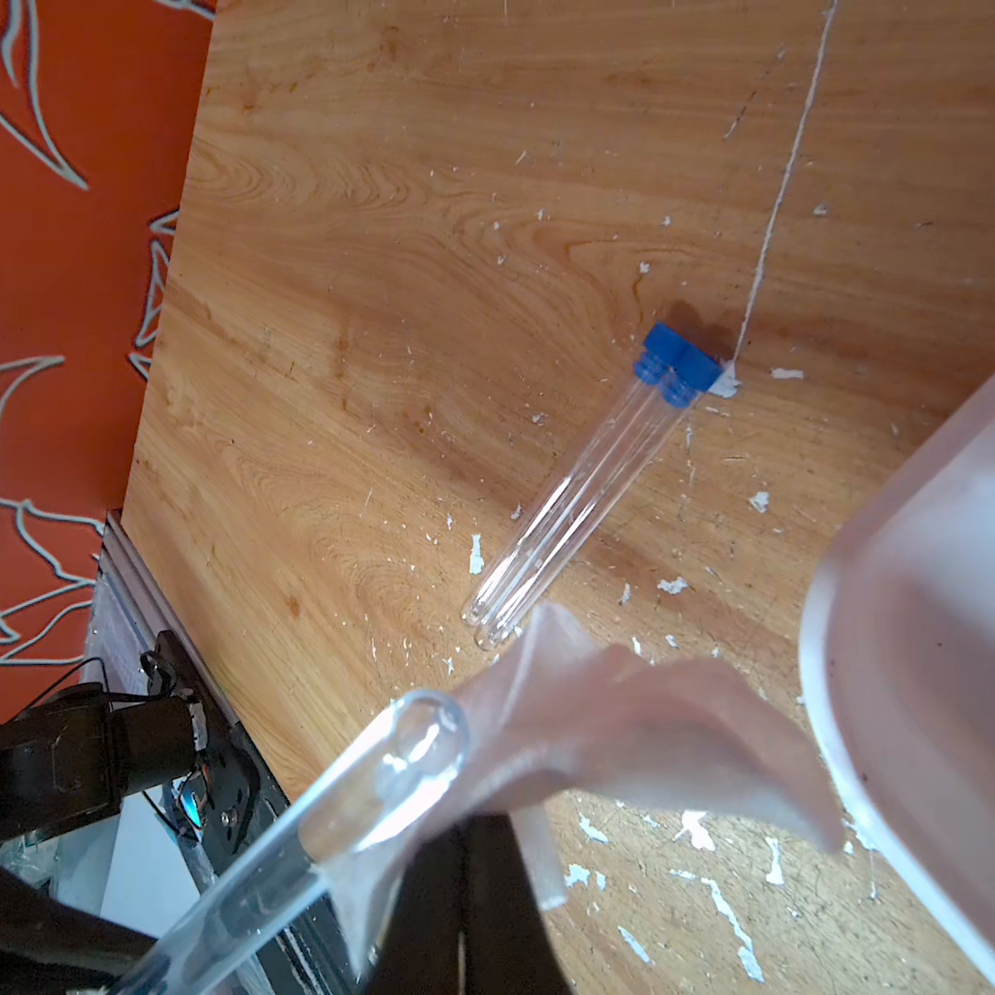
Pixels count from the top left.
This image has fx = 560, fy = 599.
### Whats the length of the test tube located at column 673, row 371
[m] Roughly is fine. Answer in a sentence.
I make the test tube located at column 673, row 371 about 0.16 metres.

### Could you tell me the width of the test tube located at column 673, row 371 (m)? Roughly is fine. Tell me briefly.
About 0.03 metres.

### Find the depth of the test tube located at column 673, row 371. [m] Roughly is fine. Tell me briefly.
Around 0.21 metres.

